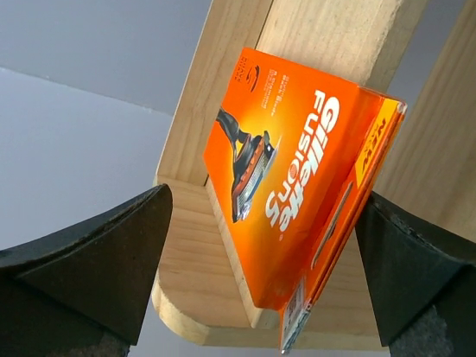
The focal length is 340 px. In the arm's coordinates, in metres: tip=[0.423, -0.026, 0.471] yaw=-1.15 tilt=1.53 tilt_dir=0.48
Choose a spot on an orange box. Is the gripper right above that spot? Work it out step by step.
Orange box: pixel (294, 184)
Going straight down, the gripper lands at: (275, 195)
Offset right in the image ≈ 0.015 m
Offset up in the image ≈ -0.001 m
Image right, in the arm's axes = (cos(yaw), sin(yaw)) = (cos(-1.15), sin(-1.15)) = (0.408, -0.913)
Image up, in the arm's axes = (-sin(yaw), cos(yaw)) = (0.913, 0.408)
Move = offset right × image right + offset up × image up = 0.015 × (0.408, -0.913) + (-0.001) × (0.913, 0.408) = (0.005, -0.014) m
Goal = tip + move = (0.423, -0.026) + (0.005, -0.014) = (0.428, -0.040) m
Distance to move = √(0.005² + (-0.014)²) = 0.015 m
Lined up (within 0.02 m)? 0.015 < 0.02, so yes
